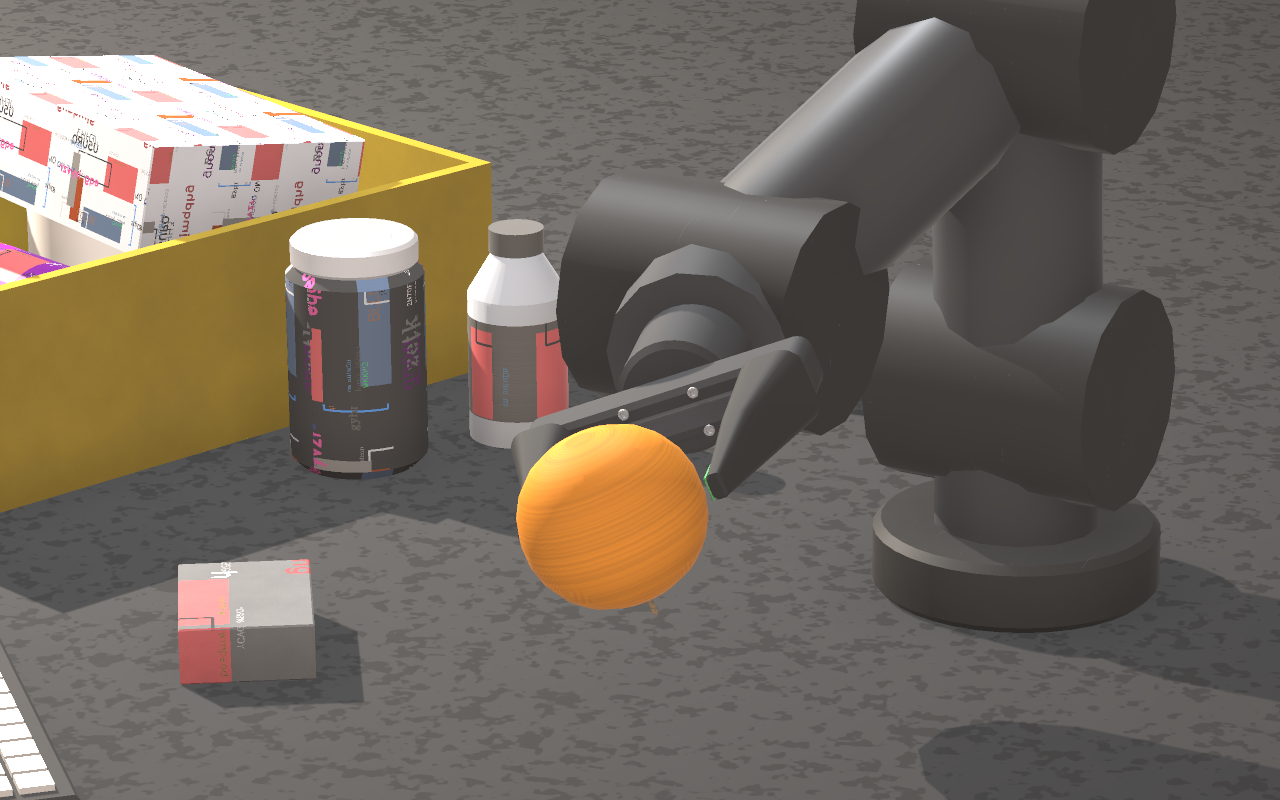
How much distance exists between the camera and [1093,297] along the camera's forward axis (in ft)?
7.603

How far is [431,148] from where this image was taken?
8.926 feet

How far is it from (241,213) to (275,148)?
4.0 cm

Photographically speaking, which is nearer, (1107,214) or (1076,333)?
(1076,333)

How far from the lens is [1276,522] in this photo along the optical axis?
2479mm

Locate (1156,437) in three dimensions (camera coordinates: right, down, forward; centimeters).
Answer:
(25.6, 1.9, 237.4)

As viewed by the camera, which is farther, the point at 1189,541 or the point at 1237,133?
the point at 1237,133

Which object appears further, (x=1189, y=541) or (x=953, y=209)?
(x=1189, y=541)

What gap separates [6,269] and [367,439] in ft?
0.879

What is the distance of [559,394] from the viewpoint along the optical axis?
8.523 feet

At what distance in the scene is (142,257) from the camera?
2532 mm

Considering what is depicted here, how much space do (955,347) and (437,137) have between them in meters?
0.919

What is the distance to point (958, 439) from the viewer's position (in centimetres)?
233.2

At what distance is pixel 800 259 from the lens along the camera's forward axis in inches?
86.01

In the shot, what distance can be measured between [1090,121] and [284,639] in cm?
45.3

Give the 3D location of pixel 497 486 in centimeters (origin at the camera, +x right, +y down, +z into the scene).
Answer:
(-7.6, 4.6, 253.9)

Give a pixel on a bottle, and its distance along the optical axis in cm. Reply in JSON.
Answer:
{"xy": [514, 336], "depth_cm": 257.4}

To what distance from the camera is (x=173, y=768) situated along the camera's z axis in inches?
85.99

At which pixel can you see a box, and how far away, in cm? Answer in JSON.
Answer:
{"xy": [157, 149], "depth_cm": 255.7}
